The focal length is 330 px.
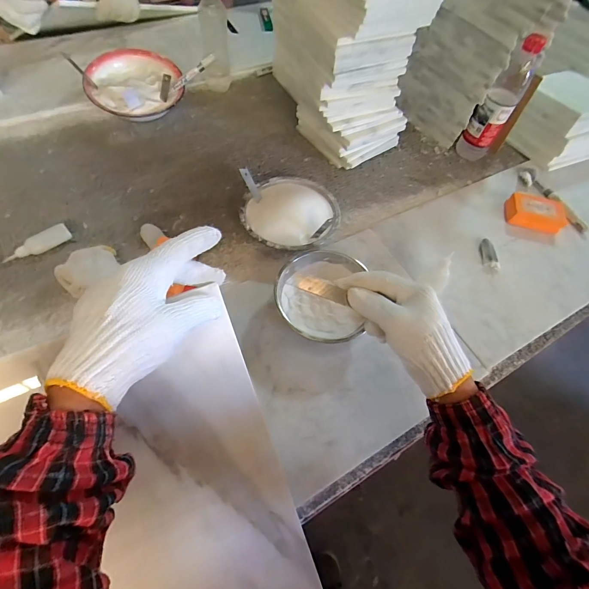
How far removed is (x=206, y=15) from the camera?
66.9 cm

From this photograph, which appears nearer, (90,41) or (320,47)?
(320,47)

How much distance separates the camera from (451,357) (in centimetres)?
29.7

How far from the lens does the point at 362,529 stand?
3.500ft

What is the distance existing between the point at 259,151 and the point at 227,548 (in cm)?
66.2

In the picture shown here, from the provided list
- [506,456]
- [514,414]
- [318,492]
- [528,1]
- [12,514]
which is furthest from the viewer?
[514,414]

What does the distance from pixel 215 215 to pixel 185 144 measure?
0.20m

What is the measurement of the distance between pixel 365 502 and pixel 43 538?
113.3 cm

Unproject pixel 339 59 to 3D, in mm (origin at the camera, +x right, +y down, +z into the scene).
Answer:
(72, -373, 530)

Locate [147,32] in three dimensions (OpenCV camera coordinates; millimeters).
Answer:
(-375, -668, 851)

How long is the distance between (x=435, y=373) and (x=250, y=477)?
0.22 metres

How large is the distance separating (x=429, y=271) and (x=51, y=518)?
0.53 metres

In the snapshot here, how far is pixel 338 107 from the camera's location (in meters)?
0.61

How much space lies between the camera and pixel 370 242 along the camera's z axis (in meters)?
0.59

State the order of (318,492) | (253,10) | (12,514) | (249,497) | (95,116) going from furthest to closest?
(253,10) → (95,116) → (318,492) → (249,497) → (12,514)

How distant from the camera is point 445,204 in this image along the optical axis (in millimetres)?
664

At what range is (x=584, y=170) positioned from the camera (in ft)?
2.57

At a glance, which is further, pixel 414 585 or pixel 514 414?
pixel 514 414

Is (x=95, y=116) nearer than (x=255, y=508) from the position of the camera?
No

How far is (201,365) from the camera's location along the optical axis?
0.32 m

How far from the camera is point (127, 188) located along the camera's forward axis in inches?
24.31

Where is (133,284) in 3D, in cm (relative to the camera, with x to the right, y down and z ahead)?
(-11.6, -0.7, 24.0)

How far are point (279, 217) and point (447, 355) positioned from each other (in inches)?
14.05
